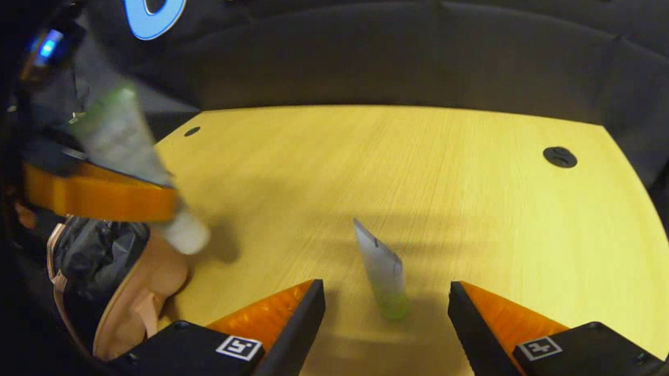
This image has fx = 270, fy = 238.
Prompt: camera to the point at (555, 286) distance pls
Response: 139 mm

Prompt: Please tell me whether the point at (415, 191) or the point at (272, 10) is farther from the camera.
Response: the point at (272, 10)

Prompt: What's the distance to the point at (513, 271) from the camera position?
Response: 168 mm

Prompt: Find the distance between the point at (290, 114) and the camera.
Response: 550 mm

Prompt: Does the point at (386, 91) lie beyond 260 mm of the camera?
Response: yes

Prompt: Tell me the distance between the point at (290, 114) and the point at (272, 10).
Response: 266 mm

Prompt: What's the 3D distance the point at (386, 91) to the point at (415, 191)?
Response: 259 mm

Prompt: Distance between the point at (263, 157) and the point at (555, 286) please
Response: 449 mm

